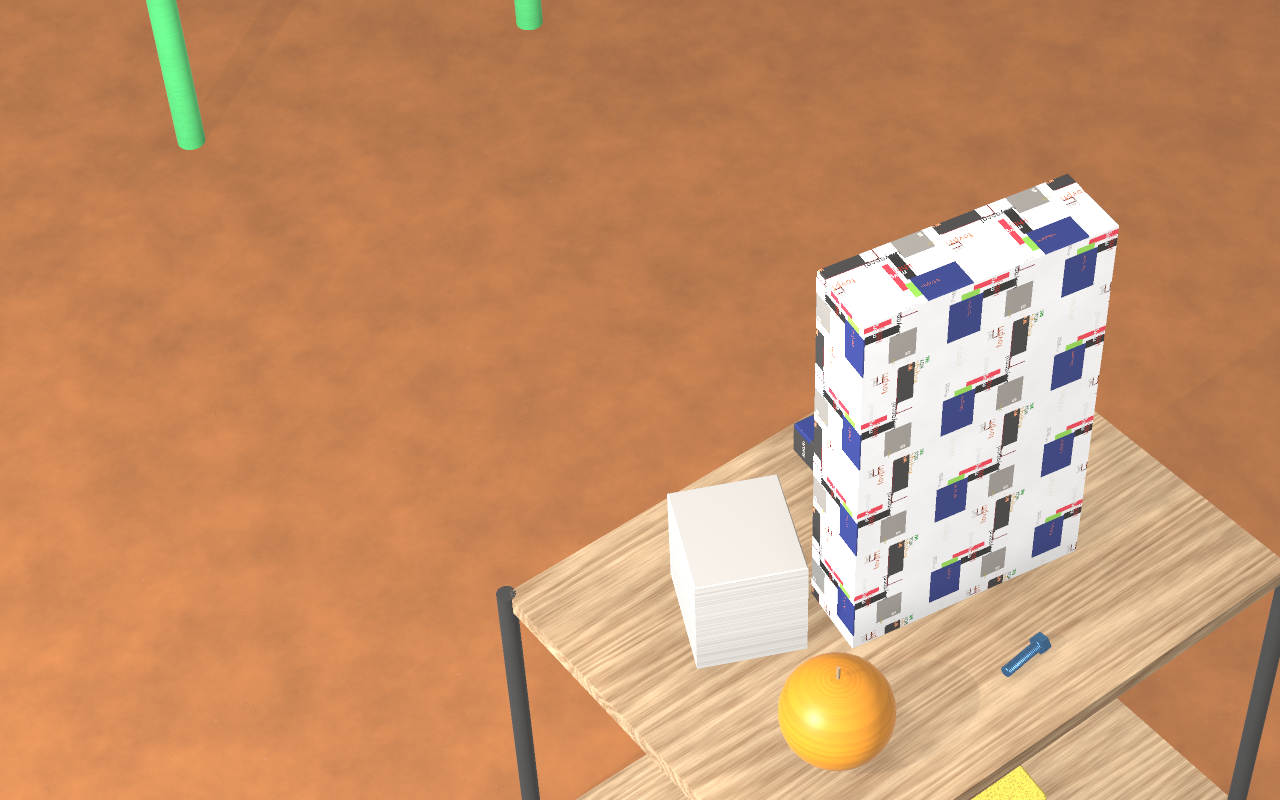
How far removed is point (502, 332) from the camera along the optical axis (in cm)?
229.7

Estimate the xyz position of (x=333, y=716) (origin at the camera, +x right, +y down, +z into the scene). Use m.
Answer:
(-0.246, 0.254, 1.997)

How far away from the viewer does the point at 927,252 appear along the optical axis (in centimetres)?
148.1

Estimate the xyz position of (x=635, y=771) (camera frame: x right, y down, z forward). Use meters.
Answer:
(-0.003, 0.288, 1.931)

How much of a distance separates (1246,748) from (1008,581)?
275 millimetres

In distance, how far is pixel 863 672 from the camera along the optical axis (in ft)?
5.112

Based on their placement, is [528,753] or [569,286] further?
[569,286]

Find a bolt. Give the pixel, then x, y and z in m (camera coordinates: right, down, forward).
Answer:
(1027, 653), at (0.255, 0.167, 1.635)

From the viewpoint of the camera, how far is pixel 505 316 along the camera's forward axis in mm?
2312

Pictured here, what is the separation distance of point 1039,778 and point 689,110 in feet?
2.867

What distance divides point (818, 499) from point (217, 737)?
0.623 meters

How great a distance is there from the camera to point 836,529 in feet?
5.253

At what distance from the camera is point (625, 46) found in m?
2.587

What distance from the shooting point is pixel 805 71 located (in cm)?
254.6

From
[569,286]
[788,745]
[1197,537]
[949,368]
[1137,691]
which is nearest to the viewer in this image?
[949,368]

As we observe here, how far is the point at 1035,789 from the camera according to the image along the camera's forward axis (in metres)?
1.866

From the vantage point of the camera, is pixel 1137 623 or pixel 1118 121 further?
pixel 1118 121

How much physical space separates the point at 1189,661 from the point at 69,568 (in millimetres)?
937
